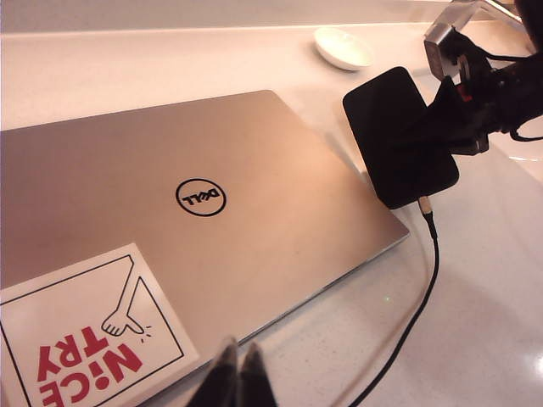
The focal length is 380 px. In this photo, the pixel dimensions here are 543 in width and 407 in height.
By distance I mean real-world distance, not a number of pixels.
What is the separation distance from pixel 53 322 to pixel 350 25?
0.687m

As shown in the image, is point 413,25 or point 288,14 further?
point 413,25

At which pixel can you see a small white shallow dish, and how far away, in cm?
(343, 48), 61.8 cm

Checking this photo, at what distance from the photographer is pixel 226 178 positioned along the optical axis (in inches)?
13.00

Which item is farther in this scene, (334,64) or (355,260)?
(334,64)

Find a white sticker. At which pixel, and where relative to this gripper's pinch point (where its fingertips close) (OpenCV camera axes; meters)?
[81, 339], offset (-0.101, 0.037, 0.121)

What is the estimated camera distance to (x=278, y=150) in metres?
0.377

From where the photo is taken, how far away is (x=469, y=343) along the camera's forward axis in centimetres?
32.7

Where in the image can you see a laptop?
[186,212]

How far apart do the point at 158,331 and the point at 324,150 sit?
24.6 cm

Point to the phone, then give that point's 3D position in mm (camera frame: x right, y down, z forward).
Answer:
(399, 135), at (127, -73, 406)

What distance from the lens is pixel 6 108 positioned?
331 mm

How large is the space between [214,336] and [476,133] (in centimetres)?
30.6

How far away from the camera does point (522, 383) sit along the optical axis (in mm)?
317

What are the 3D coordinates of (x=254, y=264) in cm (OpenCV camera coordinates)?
(-1.8, 4.4, 28.4)

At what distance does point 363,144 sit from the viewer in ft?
1.390

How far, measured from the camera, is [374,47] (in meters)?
0.681

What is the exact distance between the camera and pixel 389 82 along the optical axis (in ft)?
1.405

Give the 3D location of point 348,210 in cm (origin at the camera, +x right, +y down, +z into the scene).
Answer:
(6.4, 0.6, 35.2)

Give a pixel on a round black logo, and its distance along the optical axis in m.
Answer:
(201,197), 0.308 m

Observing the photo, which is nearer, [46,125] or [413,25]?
[46,125]

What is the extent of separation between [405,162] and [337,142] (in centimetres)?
9.2
